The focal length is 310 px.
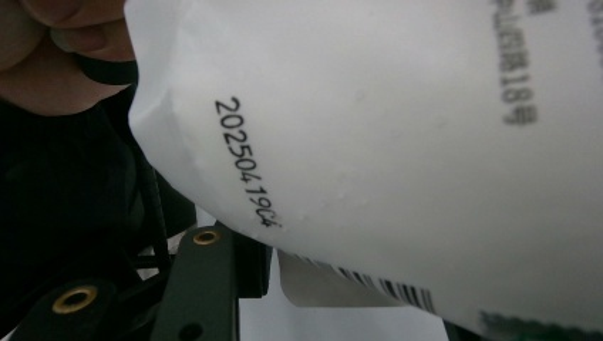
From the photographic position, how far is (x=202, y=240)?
8.2 centimetres

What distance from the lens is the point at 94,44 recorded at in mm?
92

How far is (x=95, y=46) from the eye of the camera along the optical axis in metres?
0.092

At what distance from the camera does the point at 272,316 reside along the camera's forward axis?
18.8cm

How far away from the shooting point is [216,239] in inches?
3.25

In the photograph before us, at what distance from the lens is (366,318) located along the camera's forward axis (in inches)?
6.23

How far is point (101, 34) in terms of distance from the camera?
0.296ft

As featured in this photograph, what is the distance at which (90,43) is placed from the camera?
0.298ft
